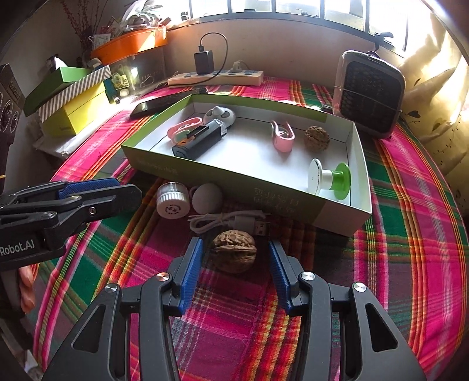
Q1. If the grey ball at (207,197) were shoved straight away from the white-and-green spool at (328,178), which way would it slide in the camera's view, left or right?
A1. left

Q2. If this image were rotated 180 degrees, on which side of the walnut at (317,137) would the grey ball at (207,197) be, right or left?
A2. right

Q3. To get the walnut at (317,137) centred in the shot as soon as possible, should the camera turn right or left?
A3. right

